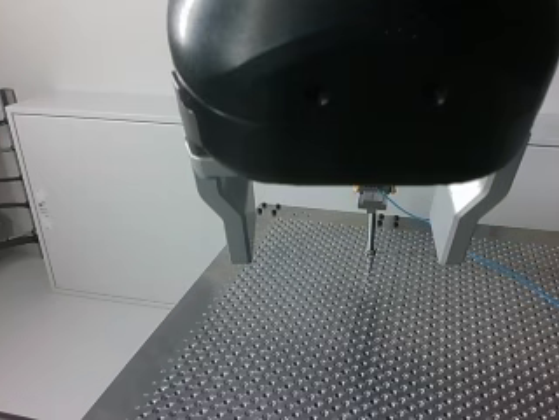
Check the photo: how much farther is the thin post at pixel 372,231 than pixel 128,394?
0.9 ft
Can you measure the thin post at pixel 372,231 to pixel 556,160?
2.5 ft
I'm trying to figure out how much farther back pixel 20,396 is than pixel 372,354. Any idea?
3.1 ft
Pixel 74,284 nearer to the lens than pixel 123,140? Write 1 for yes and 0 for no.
0
